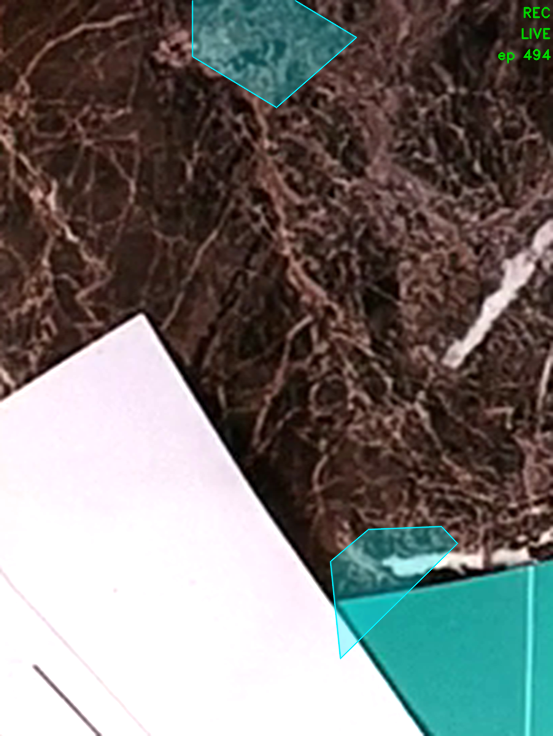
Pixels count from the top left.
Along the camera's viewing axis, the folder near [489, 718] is 24 centimeters out.
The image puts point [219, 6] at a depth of 18 centimeters.
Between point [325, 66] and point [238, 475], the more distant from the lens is point [238, 475].
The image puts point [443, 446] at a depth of 22 centimeters.
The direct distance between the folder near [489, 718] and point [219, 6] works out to 20 centimeters.
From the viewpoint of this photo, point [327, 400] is 21 centimeters away.
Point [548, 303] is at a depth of 21 centimeters.
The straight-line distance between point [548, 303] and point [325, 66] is 7 centimeters.
